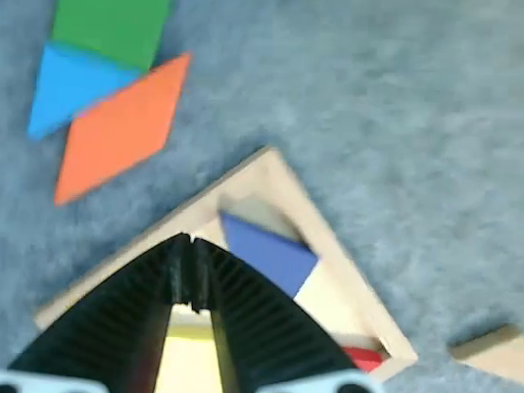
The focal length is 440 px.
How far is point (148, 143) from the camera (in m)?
0.166
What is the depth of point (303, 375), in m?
0.079
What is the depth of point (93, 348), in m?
0.084
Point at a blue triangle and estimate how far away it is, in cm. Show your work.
Location: (274, 255)
Endpoints: (221, 221), (306, 277)
Size in the image = sqrt((306 - 221)**2 + (277 - 221)**2) = 102 px
True size ~ 4.4 cm
Depth = focal length * true size / size in the image = 440 * 4.4 / 102 = 19.0 cm
